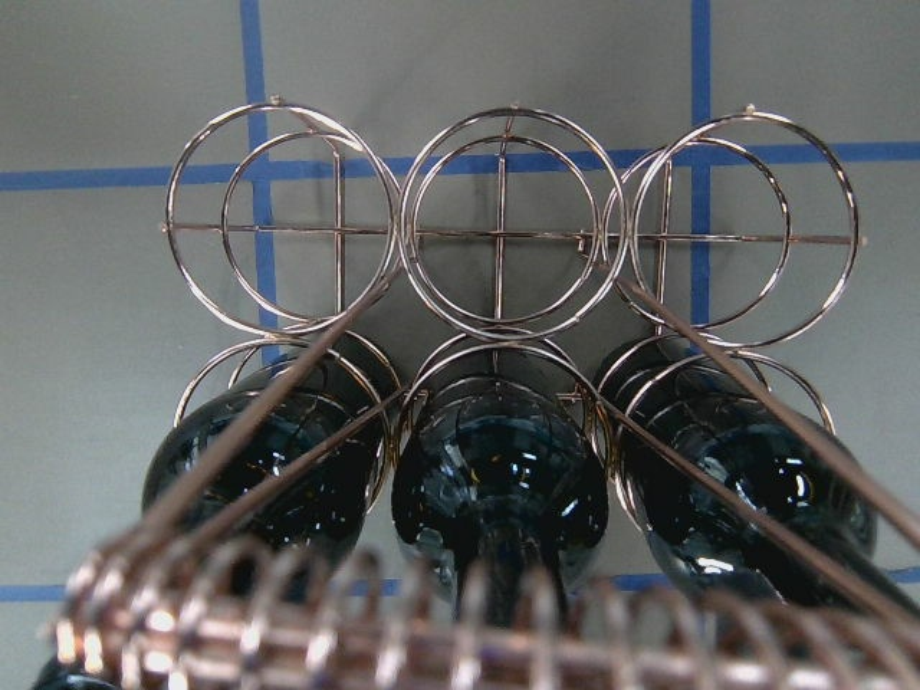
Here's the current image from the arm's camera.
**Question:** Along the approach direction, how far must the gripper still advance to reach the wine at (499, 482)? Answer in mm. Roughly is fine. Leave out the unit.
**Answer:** 30

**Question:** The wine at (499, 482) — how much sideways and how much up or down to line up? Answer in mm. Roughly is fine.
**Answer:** 2 to the left; 17 up

